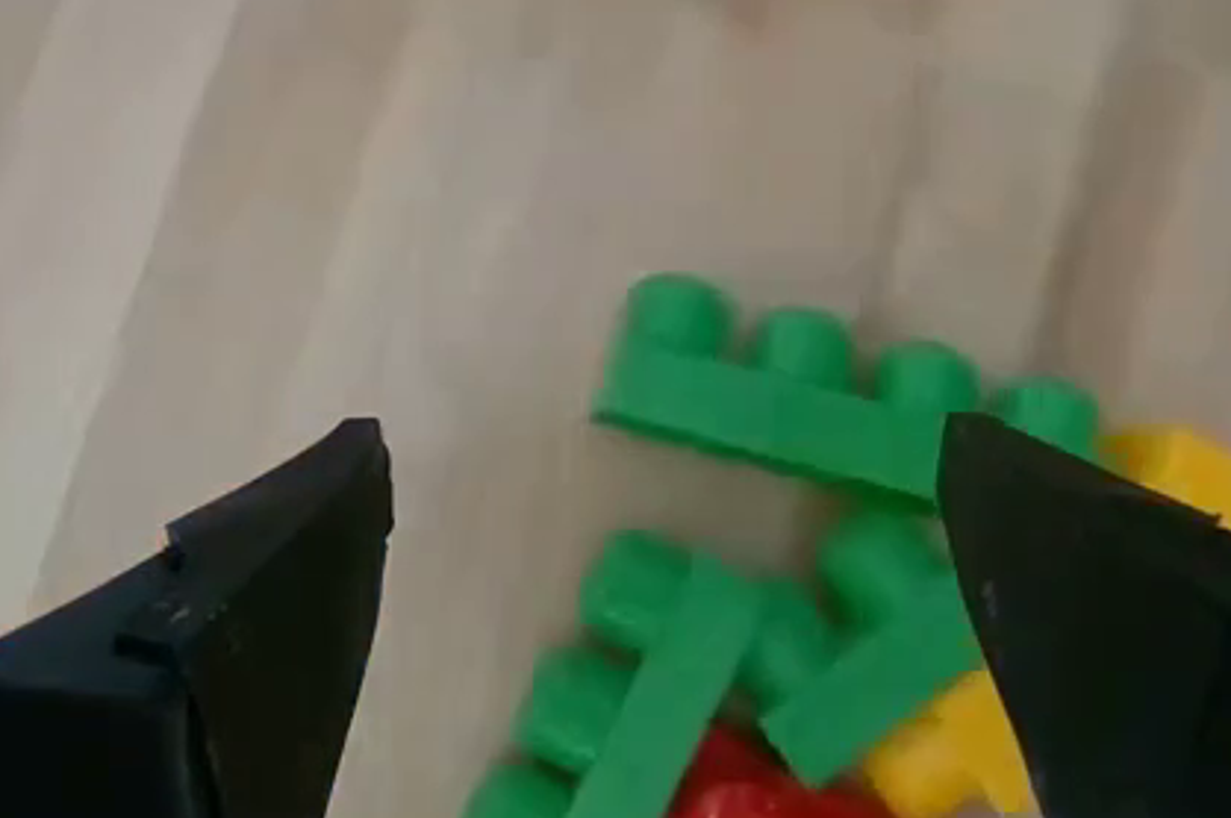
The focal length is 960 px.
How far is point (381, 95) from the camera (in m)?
0.259
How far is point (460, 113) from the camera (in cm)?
25.9
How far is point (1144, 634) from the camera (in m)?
0.072
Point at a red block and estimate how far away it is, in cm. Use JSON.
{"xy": [752, 792], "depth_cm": 20.5}
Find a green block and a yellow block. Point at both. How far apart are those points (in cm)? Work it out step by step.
Green block: at (614, 716), depth ≈ 21.0 cm
Yellow block: at (1191, 469), depth ≈ 21.9 cm
Difference in the image plane ≈ 14.5 cm
Depth difference = 21.9 − 21.0 = 0.9 cm
Straight-line distance = √(difference in the image plane² + depth difference²) = √(14.5² + 0.9²) = 14.5 cm
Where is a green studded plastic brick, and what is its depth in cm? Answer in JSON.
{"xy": [764, 407], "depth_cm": 22.0}
